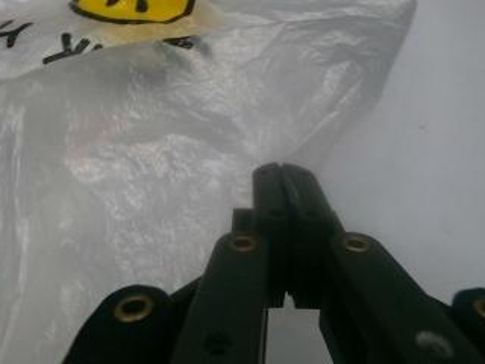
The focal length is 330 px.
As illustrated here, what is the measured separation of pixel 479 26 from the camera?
0.208 meters

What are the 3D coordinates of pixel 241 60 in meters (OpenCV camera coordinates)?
(0.000, -0.070, 0.190)

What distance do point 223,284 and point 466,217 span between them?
0.123 meters

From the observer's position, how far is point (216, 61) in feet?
0.625

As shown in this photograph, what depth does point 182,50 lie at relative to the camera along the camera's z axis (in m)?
0.196

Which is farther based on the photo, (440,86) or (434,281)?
(440,86)

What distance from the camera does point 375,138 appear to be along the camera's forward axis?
15.7 centimetres

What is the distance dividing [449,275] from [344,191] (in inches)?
2.01

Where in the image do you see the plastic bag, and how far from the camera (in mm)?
(123, 152), 166 mm

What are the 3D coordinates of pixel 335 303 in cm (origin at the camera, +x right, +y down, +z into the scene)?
(2.0, 2.6, 6.9)

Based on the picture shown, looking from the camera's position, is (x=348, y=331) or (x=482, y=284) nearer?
(x=348, y=331)

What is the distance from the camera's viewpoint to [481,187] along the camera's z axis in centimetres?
14.3

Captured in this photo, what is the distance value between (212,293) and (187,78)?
0.498 feet

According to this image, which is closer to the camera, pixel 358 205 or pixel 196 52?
pixel 358 205

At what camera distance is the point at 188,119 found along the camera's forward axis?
0.567ft

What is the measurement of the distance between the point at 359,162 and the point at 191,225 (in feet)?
0.265

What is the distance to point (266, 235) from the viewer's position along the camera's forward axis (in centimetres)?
8.0

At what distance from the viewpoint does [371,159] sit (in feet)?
0.493
